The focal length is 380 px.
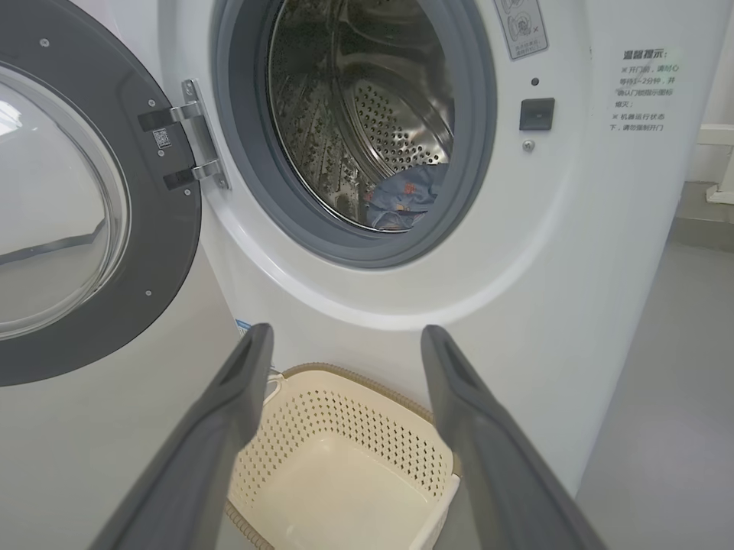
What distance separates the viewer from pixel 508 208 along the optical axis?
0.336m

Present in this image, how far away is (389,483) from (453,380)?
523 millimetres

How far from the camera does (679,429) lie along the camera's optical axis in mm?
550

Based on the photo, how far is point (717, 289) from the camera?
80.7 cm

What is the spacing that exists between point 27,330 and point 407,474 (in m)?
0.533

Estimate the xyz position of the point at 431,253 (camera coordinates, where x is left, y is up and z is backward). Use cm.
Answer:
(-6.6, 2.2, -40.4)

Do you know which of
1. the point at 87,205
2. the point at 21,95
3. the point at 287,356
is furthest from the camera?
the point at 287,356

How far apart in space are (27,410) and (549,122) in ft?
3.474

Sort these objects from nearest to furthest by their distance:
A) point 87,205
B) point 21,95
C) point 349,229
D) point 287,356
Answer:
point 21,95, point 87,205, point 349,229, point 287,356

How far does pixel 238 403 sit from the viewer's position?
0.246ft

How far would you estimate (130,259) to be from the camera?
18.23 inches

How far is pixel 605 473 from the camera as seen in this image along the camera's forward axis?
505mm

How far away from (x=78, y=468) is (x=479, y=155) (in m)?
0.790

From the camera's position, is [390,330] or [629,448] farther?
[629,448]

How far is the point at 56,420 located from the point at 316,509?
60.8 centimetres

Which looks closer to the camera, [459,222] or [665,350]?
[459,222]

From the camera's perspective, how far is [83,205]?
0.407m

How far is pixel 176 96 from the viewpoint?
47.4 cm

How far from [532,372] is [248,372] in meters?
0.364

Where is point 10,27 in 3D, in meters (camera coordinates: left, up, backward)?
(0.348, 0.244, -0.340)

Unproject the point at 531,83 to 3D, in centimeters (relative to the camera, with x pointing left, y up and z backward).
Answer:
(-11.5, 13.5, -28.4)

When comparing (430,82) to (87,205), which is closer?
(87,205)

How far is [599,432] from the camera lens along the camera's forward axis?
380 millimetres
